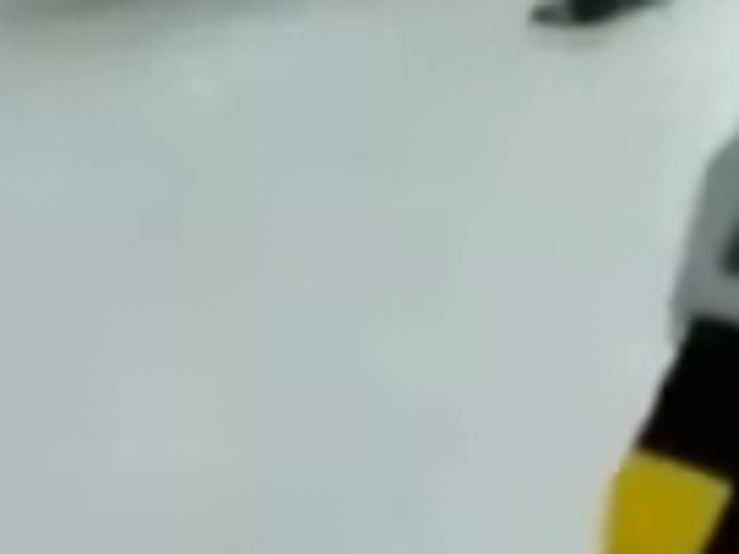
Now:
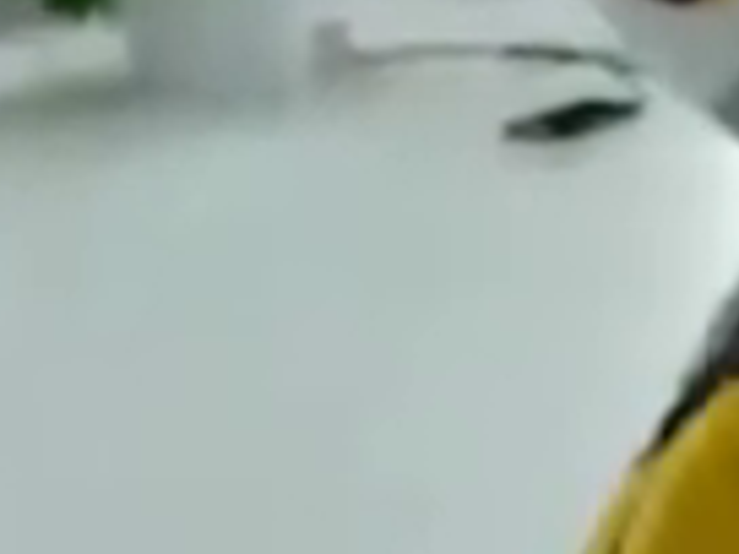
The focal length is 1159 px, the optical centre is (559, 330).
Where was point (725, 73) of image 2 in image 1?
moved
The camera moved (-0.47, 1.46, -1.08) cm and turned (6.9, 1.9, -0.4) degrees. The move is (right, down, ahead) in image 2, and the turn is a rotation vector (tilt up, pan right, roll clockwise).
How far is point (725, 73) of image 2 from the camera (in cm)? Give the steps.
In image 1: it moved, so can't triangulate
Estimated depth ≈ 21.2 cm
